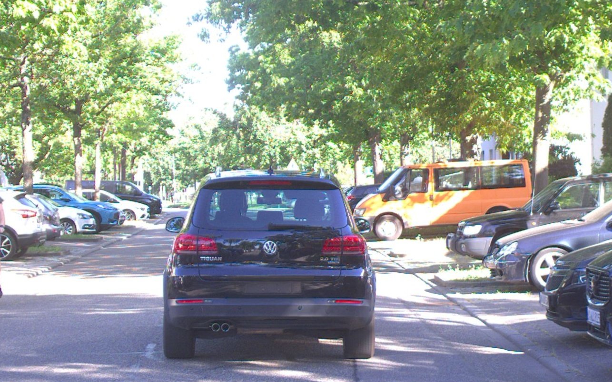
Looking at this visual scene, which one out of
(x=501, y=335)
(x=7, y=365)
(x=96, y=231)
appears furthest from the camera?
(x=96, y=231)

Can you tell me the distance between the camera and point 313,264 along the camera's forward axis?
43.1 feet

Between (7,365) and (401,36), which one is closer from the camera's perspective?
(7,365)

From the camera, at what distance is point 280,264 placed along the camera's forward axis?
1314 cm

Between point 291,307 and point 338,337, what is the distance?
0.80 metres

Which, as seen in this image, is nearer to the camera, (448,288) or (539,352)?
(539,352)

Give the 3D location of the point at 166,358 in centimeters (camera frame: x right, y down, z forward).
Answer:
(-122, 146, 1434)

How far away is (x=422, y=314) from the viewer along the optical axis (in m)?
19.0

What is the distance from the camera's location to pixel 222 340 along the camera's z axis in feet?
45.1

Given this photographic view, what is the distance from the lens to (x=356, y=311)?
43.1 ft

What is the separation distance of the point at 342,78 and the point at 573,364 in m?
52.0

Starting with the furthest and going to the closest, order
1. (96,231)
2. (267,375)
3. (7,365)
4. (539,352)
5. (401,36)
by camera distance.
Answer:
(96,231) → (401,36) → (539,352) → (7,365) → (267,375)

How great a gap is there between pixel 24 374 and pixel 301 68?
5735 cm

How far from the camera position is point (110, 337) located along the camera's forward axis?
1651cm

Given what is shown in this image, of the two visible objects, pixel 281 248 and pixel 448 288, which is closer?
pixel 281 248

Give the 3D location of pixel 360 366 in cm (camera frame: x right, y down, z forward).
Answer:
(47, 147, 1376)

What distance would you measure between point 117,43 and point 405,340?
34045 millimetres

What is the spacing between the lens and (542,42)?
27589 mm

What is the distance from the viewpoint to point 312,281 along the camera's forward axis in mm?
13083

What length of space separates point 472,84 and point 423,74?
234cm

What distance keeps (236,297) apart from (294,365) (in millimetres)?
1049

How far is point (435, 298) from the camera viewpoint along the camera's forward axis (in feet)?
72.6

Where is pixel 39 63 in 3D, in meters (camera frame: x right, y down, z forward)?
(-7.87, -3.74, 48.31)
